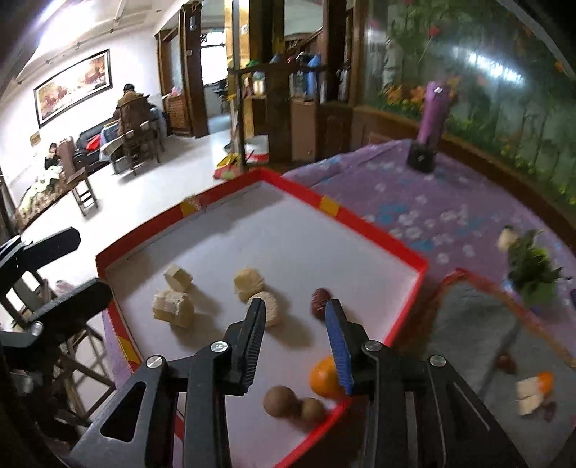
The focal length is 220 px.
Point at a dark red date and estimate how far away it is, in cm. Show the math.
Pixel: (319, 299)
Opposite edges: (315, 317), (324, 288)
Size in pixels = sqrt((324 - 315)**2 + (317 - 288)**2) = 30 px
Actual size ~ 2.6 cm
Depth = focal length * actual size / size in pixels = 220 * 2.6 / 30 = 19.1 cm
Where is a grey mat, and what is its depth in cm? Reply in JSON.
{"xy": [475, 324], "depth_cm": 16.3}
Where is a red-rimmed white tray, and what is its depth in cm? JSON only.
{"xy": [328, 205], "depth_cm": 26.4}
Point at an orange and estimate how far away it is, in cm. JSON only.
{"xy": [322, 376], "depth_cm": 12.7}
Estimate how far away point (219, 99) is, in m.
3.755
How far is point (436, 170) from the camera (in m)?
0.446
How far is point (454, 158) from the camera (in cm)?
92.9
